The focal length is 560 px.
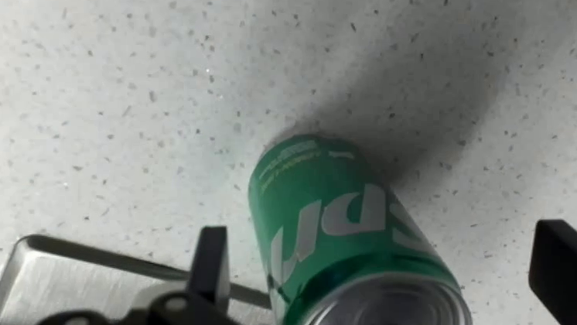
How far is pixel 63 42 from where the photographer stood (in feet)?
0.698

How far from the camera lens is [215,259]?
0.135 metres

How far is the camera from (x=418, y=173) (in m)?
0.263

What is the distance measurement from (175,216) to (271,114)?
0.206ft

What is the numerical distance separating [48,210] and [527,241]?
0.231 m

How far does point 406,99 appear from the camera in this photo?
0.247 metres

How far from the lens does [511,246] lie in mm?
290

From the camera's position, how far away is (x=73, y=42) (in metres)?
0.213

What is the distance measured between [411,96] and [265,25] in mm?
71

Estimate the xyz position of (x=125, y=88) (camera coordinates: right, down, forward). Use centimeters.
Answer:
(-6.5, -2.9, 22.4)

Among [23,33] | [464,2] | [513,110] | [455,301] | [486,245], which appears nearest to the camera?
[455,301]

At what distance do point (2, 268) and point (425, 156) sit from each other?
0.196 m

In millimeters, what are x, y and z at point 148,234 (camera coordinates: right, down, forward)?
(-63, 33, 251)

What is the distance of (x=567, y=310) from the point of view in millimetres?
142

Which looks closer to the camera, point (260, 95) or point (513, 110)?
point (260, 95)

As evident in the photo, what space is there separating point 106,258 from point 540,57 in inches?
8.32

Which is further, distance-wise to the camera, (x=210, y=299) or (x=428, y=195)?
(x=428, y=195)

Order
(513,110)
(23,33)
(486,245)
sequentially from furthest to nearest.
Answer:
(486,245) > (513,110) > (23,33)

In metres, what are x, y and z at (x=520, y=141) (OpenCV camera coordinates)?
(0.108, -0.010, 0.266)

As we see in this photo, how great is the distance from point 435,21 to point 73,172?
0.533 ft

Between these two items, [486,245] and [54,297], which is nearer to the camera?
[54,297]

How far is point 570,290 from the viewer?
0.140 meters

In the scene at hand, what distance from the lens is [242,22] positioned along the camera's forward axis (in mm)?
222
